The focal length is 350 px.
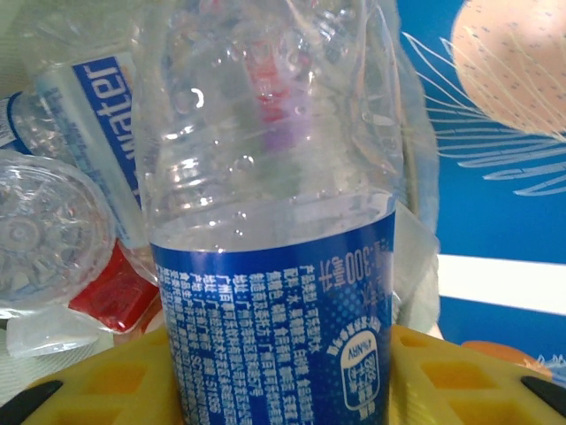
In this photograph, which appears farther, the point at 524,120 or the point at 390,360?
the point at 524,120

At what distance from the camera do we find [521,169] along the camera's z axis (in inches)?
15.43

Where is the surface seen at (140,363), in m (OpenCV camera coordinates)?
(-0.030, 0.031, 0.071)

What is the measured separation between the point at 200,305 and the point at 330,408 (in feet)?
0.097

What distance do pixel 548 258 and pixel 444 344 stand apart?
0.508 m

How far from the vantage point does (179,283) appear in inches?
2.52

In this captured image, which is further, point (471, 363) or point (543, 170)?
point (543, 170)

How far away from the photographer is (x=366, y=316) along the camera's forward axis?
0.065 m

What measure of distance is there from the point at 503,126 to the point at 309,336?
1.308ft

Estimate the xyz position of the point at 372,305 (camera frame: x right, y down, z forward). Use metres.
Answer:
(0.017, 0.018, 0.066)

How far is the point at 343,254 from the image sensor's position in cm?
6.2

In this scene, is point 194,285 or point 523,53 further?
point 523,53

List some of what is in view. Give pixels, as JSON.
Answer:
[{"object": "clear blue-label bottle", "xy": [274, 292]}]

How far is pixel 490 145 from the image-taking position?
388mm

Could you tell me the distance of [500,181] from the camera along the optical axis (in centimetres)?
41.7

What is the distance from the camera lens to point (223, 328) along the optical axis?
60 mm

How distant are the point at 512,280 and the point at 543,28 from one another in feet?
1.236

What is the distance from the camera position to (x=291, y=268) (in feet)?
0.194
